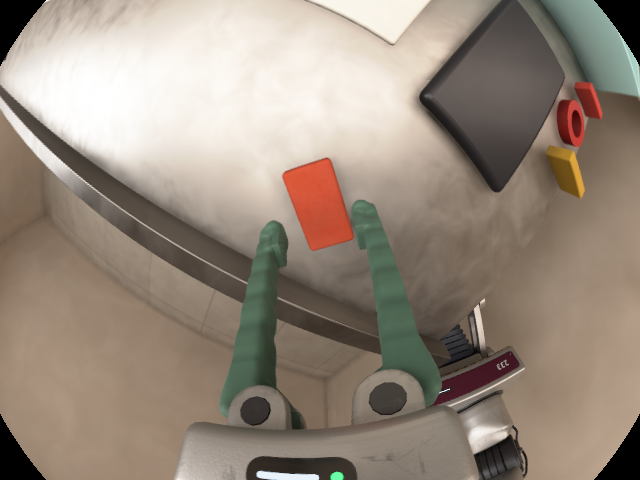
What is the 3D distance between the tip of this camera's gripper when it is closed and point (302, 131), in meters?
0.099

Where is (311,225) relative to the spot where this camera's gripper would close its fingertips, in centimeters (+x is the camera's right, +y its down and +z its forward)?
(-0.8, -0.3, 5.0)

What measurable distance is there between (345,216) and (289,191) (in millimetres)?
61

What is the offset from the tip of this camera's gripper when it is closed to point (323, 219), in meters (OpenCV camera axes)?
(0.004, -0.009, 0.047)

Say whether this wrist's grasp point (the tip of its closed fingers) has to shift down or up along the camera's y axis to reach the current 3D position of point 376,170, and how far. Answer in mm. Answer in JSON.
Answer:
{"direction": "up", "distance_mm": 61}

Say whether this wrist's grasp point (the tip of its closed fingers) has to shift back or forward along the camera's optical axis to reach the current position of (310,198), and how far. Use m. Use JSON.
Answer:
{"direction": "forward", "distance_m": 0.037}

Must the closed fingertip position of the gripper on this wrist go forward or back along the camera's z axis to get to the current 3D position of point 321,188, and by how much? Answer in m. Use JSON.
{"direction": "forward", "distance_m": 0.033}

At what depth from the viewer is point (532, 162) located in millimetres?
198

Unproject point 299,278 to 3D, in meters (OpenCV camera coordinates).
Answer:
(-0.026, 0.049, 0.276)

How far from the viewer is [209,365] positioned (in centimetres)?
141.0

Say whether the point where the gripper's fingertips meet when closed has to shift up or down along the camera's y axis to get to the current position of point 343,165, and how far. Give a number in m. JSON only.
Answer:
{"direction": "up", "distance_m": 0.064}

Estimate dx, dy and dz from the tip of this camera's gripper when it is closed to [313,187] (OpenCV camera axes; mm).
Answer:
(-5, -39, 32)

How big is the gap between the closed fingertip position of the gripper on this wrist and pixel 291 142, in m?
0.094

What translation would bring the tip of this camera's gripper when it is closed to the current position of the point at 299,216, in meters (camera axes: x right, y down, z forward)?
(-0.020, -0.012, 0.046)

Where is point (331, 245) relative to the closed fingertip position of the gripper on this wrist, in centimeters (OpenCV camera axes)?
(1.3, 1.7, 6.2)

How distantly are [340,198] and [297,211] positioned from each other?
1.75 inches

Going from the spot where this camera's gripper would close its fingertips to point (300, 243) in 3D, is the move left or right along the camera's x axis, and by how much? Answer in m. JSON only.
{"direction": "left", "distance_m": 0.022}

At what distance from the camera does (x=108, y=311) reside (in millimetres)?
1123

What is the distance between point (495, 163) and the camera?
0.185 m

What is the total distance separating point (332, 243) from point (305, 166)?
0.085 meters
